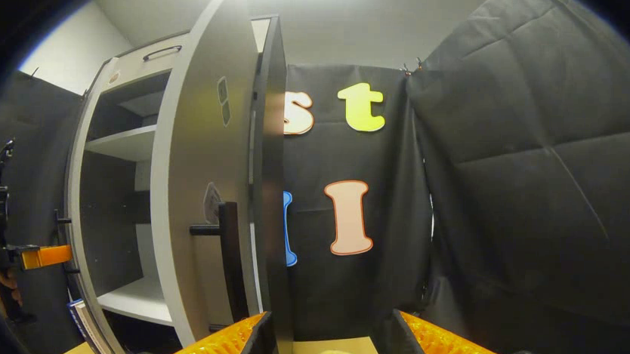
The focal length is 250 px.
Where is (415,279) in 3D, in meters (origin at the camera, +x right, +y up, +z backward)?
(0.355, -0.404, -0.737)

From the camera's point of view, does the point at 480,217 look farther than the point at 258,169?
Yes

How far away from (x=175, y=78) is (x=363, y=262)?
81.7 cm

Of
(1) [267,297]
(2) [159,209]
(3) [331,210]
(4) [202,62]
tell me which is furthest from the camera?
(3) [331,210]

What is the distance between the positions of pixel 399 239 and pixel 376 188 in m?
0.224

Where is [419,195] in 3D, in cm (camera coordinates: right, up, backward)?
(36.8, -6.4, -80.2)

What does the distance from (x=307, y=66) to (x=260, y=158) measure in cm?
80.9

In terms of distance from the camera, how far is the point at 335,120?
0.894m

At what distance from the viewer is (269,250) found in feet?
1.240

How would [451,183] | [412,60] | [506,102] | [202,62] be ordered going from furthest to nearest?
[412,60] → [451,183] → [506,102] → [202,62]

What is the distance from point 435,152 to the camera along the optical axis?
758 millimetres

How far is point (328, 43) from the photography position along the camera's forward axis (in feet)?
3.336

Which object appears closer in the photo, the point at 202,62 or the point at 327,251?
the point at 202,62

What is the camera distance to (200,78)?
0.558 feet

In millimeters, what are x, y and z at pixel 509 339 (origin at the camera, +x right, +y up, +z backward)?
(469, -419, -310)

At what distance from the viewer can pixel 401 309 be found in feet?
2.384

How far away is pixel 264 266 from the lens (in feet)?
1.097

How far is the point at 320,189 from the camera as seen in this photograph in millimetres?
828

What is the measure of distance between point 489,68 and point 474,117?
0.173 m

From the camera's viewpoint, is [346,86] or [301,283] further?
[346,86]

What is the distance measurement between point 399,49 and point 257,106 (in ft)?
3.347

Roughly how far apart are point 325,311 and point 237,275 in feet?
2.465

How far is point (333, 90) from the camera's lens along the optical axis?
934 mm
